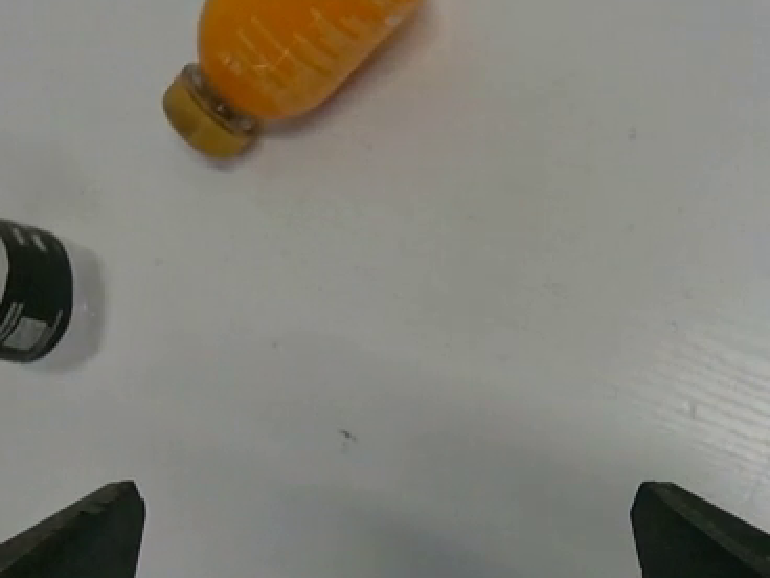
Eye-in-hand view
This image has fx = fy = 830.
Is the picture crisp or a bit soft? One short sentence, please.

The picture is a bit soft and blurry, with fine details hard to make out.

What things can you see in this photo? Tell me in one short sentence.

An orange bottle with a yellowish cap, part of a black cylindrical item, and two dark gripper fingertips are seen against a whitish surface.

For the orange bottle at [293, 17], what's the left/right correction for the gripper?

left: 3.5 centimeters

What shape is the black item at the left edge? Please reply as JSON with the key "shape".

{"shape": "cylindrical"}

